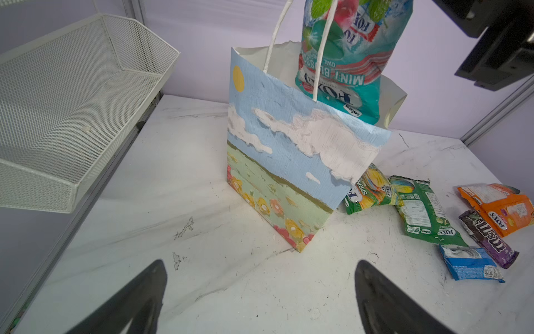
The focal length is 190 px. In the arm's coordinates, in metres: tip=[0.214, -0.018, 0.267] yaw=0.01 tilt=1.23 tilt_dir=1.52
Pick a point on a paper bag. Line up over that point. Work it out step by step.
Paper bag: at (288, 161)
Spot straight below the gripper: (233, 327)
Error right in the image ≈ 0.051 m
Error up in the image ≈ 0.148 m
Image right, in the arm's axes = (cos(yaw), sin(yaw)) = (cos(0.01), sin(0.01)) = (1.000, 0.010)
Image up, in the arm's axes = (-sin(yaw), cos(yaw)) = (-0.010, 1.000)
Move = error right × image right + error up × image up = 0.051 × (1.000, 0.010) + 0.148 × (-0.010, 1.000) = (0.050, 0.149) m
Target = tip + move = (0.214, -0.018) + (0.050, 0.149) = (0.264, 0.131) m
Distance to move = √(0.050² + 0.149²) = 0.157 m
Lined up already (within 0.02 m)? 0.157 ≥ 0.02, so no
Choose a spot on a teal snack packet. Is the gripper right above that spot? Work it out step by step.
Teal snack packet: at (346, 58)
Spot straight below the gripper: (233, 327)
Error right in the image ≈ 0.081 m
Error up in the image ≈ 0.171 m
Image right, in the arm's axes = (cos(yaw), sin(yaw)) = (cos(0.01), sin(0.01)) = (1.000, 0.010)
Image up, in the arm's axes = (-sin(yaw), cos(yaw)) = (-0.010, 1.000)
Move = error right × image right + error up × image up = 0.081 × (1.000, 0.010) + 0.171 × (-0.010, 1.000) = (0.079, 0.172) m
Target = tip + move = (0.214, -0.018) + (0.079, 0.172) = (0.293, 0.154) m
Distance to move = √(0.079² + 0.172²) = 0.189 m
Lined up (within 0.02 m)? 0.189 ≥ 0.02, so no
